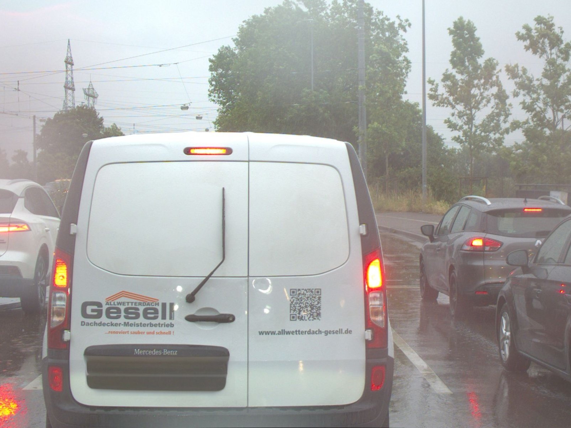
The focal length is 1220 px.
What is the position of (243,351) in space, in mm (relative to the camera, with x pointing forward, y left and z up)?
(5747, 198, -641)

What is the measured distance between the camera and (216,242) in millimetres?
5776

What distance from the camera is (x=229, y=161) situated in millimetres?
5861

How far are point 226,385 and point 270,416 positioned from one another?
26 centimetres

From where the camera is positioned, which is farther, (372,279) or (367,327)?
(372,279)

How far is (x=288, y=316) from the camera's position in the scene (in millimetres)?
5766

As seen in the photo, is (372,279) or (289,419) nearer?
(289,419)

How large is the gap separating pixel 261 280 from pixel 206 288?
26cm

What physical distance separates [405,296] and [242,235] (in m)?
0.83

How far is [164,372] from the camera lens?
579 cm

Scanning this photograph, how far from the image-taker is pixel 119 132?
18.9ft

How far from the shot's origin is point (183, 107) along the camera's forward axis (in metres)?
5.79

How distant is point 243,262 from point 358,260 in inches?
21.8

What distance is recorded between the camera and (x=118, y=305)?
5790 millimetres

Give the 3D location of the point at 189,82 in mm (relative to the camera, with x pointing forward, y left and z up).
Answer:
(5756, 452, 617)

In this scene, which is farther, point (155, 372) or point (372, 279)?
point (372, 279)

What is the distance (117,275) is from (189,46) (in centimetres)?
112

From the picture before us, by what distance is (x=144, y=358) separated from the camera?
5767 mm

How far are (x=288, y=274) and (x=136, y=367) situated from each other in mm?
837

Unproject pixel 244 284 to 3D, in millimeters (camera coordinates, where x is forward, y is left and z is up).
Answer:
(5768, 193, -331)

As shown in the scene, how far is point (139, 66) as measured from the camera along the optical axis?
579cm
